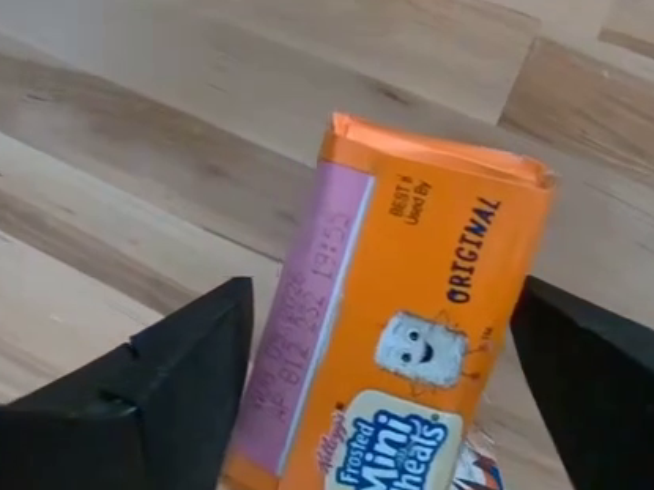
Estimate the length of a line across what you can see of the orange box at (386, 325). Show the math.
Physical size: about 4.0 cm
Edges: (278, 291), (494, 359)
Apparent size = sqrt((494 - 278)^2 + (359 - 291)^2) = 226 px
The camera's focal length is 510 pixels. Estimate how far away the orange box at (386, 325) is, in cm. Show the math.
Depth = focal length * physical size / apparent size = 510 * 4.0 / 226 = 9.0 cm
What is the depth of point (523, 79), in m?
0.20
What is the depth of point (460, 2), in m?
0.20
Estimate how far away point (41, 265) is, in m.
0.24
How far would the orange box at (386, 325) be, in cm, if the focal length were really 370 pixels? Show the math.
Depth = focal length * physical size / apparent size = 370 * 4.0 / 226 = 6.5 cm
